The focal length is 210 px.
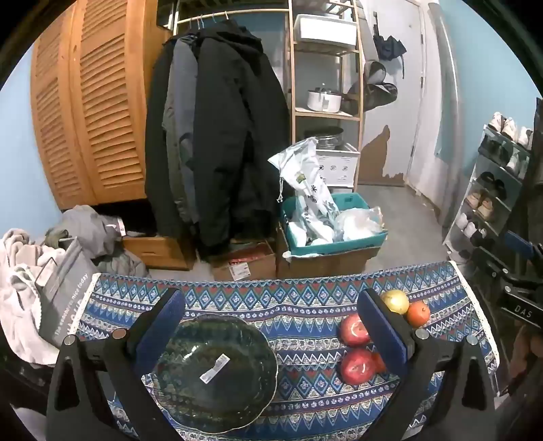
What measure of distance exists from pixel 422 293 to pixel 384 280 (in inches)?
5.21

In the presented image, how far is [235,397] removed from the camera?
284mm

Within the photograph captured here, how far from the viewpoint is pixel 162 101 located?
0.486 m

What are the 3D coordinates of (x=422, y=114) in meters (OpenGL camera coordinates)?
(1.347, 1.008, -1.266)

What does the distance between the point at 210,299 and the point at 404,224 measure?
1408mm

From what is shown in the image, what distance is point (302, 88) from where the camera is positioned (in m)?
0.864

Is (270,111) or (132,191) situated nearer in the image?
(270,111)

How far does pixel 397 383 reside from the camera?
27.1 centimetres

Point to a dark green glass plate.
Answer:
(190, 389)

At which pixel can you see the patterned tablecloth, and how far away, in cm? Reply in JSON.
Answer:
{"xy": [305, 400], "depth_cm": 26.6}

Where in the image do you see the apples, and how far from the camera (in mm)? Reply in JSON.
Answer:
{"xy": [355, 329], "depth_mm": 339}

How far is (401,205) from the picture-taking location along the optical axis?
1475 mm

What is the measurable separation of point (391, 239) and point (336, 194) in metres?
0.628

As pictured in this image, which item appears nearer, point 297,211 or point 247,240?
point 297,211

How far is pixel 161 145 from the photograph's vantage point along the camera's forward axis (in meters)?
0.538

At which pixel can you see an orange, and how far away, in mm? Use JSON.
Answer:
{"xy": [418, 313], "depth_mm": 356}

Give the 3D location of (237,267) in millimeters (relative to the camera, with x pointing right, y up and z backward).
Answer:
(-130, -154, -818)

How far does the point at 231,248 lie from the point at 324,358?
0.648m

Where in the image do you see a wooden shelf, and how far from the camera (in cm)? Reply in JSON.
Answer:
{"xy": [325, 115], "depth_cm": 71.7}

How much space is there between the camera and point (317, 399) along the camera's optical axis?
268 millimetres

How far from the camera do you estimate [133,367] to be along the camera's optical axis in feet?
0.170

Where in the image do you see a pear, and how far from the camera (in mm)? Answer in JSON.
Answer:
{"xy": [395, 301], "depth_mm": 377}

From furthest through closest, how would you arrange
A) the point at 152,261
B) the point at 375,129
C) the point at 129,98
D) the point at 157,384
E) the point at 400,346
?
the point at 375,129 > the point at 152,261 > the point at 129,98 > the point at 157,384 > the point at 400,346
